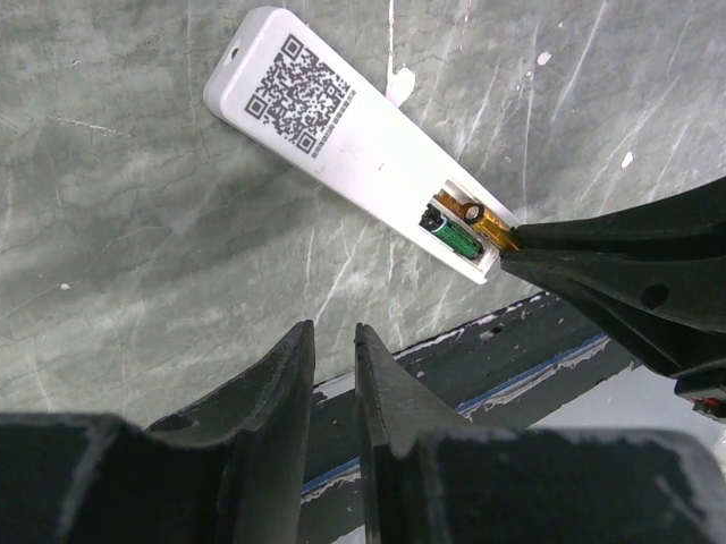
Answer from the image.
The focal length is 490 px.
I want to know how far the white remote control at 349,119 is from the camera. From the lens, the white remote control at 349,119 is about 15.8 cm away.
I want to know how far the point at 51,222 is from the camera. From the lens, the point at 51,222 is about 14.3 cm away.
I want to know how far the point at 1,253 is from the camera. From the lens, the point at 1,253 is about 13.9 cm away.
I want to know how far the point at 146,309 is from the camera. From the lens, the point at 146,309 is about 17.1 cm away.
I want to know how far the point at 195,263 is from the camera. From the lens, the point at 195,263 is about 17.3 cm away.
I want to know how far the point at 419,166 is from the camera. From the lens, the point at 419,166 is about 18.2 cm away.
